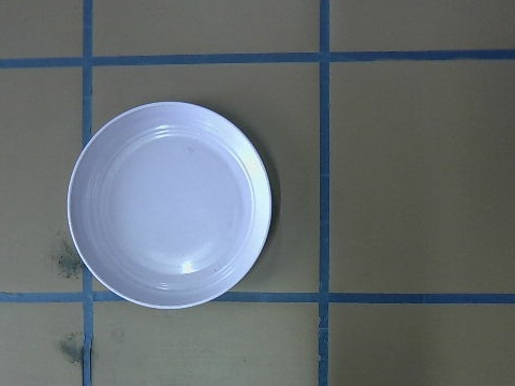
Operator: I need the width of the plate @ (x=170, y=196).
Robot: Around 19.3 centimetres, I'd say.
